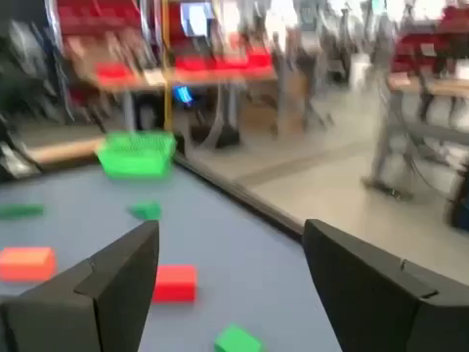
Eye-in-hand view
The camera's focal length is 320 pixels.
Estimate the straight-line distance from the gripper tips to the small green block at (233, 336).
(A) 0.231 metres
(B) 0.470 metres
A
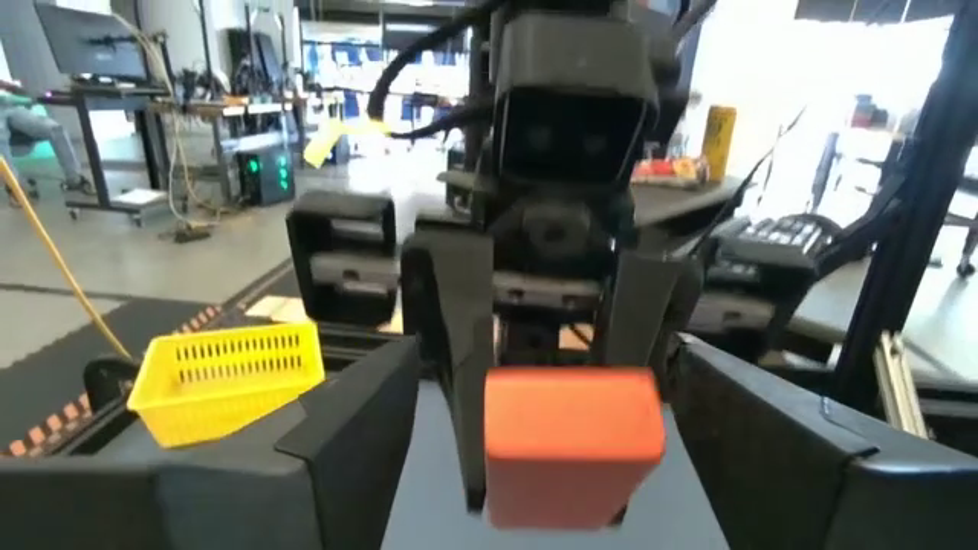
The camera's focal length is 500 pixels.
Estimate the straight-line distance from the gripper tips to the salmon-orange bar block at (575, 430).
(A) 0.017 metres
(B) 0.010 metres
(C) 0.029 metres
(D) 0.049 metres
C
